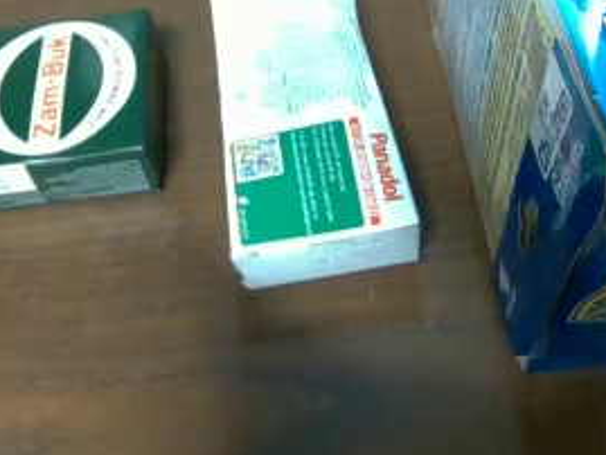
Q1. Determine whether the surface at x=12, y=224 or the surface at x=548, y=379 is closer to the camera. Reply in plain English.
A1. Between the surface at x=12, y=224 and the surface at x=548, y=379, the one closer to the camera is the surface at x=548, y=379.

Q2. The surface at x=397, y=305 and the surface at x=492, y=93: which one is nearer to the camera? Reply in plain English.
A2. The nearer to the camera, of the surface at x=397, y=305 and the surface at x=492, y=93, is the surface at x=492, y=93.

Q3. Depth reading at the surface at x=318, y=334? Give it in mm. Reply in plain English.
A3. Along the camera's viewing axis, the surface at x=318, y=334 is 209 millimeters out.

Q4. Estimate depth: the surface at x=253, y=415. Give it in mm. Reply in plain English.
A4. Relative to the camera, the surface at x=253, y=415 sits at a depth of 199 millimeters.

